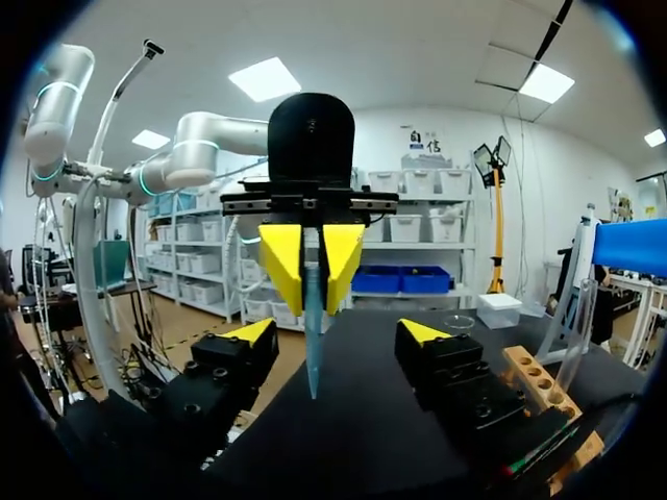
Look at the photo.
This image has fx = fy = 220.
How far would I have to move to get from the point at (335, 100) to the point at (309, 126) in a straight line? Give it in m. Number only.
0.03

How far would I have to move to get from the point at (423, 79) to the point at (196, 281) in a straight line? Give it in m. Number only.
3.85

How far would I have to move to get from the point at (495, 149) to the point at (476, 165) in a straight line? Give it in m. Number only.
0.58

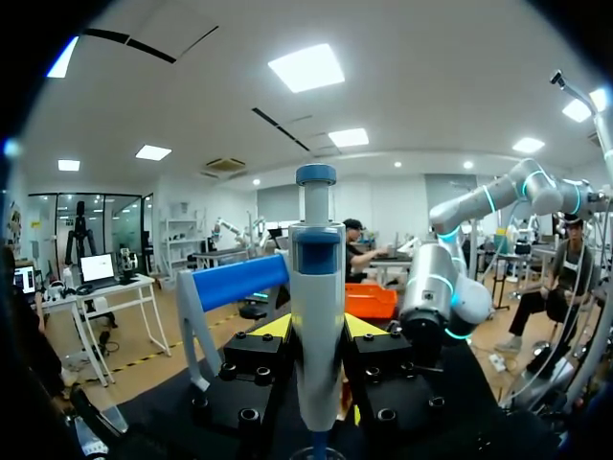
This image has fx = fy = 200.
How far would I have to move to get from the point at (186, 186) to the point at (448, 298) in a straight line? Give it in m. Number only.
5.44

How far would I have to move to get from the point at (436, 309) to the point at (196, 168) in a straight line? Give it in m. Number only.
4.88

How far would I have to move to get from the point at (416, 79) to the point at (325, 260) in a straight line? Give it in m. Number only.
2.45

